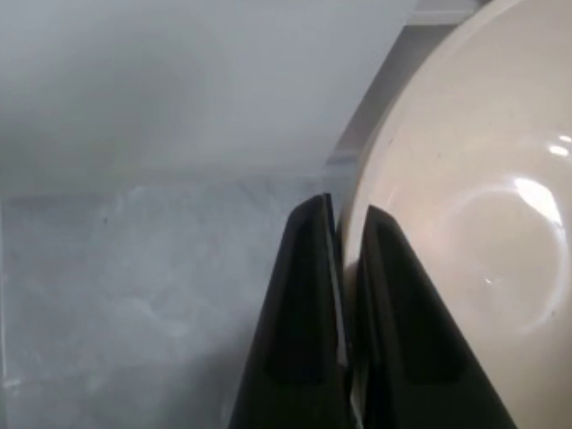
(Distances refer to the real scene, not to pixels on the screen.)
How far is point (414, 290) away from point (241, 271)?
2.236 feet

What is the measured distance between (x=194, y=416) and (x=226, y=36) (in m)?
0.508

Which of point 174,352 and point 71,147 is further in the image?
point 174,352

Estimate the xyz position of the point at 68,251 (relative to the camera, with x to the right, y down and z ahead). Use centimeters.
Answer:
(-28.6, 4.9, 72.9)

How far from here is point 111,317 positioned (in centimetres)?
72.2

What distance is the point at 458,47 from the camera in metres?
0.115

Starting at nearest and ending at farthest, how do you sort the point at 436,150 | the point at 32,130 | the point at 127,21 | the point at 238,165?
1. the point at 436,150
2. the point at 127,21
3. the point at 32,130
4. the point at 238,165

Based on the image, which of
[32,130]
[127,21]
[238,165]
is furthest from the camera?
[238,165]

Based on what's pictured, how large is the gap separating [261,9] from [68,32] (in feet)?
0.413

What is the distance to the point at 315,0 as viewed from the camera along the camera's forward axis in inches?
14.63

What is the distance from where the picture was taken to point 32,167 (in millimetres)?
567

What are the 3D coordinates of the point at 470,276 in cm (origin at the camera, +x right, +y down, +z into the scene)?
(5.4, 1.8, 16.0)

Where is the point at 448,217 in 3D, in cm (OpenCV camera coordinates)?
(4.6, 0.1, 15.6)

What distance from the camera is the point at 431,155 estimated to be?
143 mm

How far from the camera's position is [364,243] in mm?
101

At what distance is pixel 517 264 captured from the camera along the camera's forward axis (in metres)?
0.164

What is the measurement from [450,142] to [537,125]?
0.029 metres

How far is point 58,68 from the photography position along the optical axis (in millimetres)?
402

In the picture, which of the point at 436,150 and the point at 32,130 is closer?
the point at 436,150

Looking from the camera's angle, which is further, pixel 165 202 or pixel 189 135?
pixel 165 202

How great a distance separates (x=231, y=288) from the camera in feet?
2.478

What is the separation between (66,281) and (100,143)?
10.40 inches
